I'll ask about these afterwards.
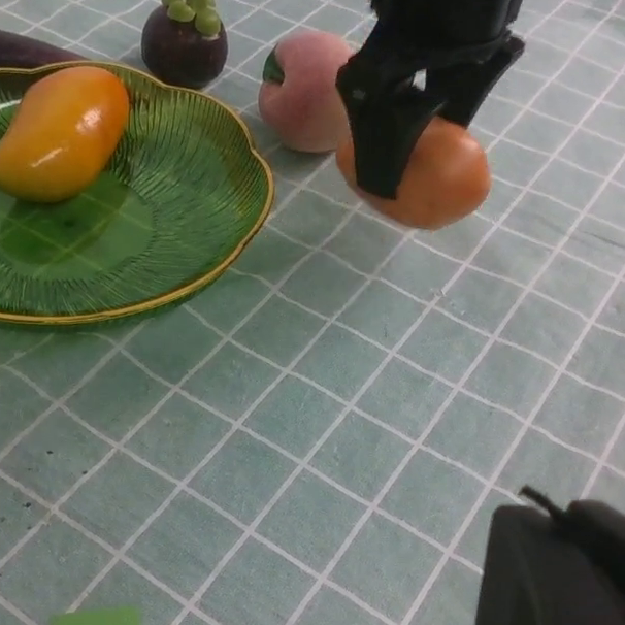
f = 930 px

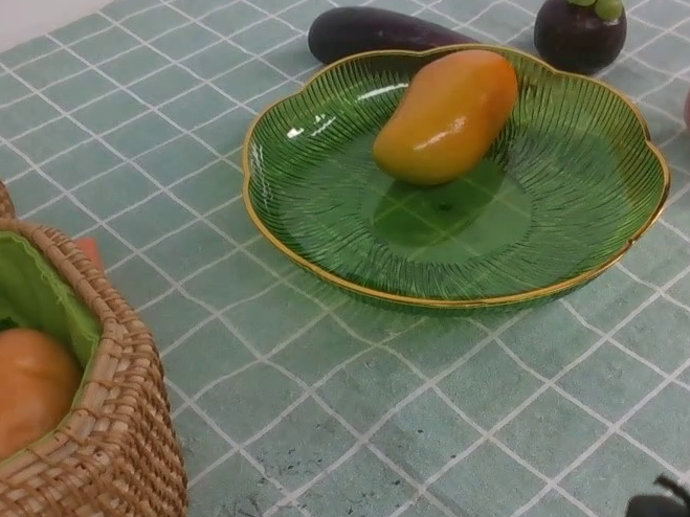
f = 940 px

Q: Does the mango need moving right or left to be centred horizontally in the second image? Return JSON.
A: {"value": "left"}
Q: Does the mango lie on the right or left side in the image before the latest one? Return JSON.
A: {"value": "left"}
